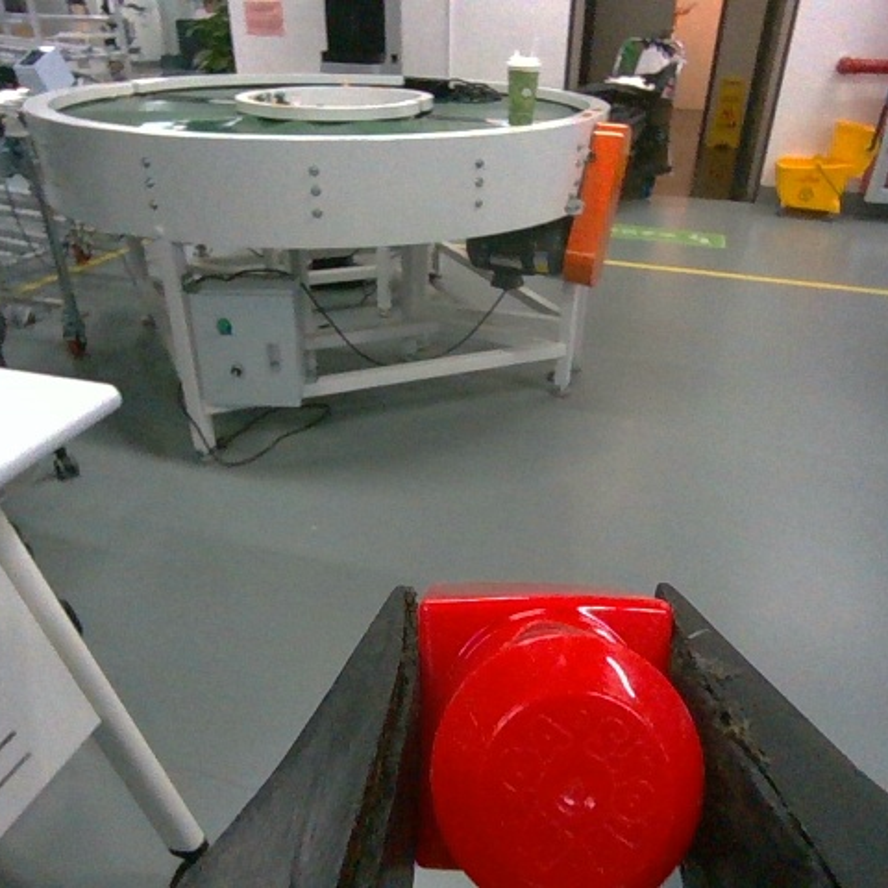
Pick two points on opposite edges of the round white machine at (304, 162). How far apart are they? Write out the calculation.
Physical size: about 135.3 cm
Opposite edges: (41, 162), (583, 162)
Size in pixels = 583 - 41 = 542 px
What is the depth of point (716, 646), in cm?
8.5
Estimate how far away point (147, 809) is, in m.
0.981
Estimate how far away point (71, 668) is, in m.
0.860
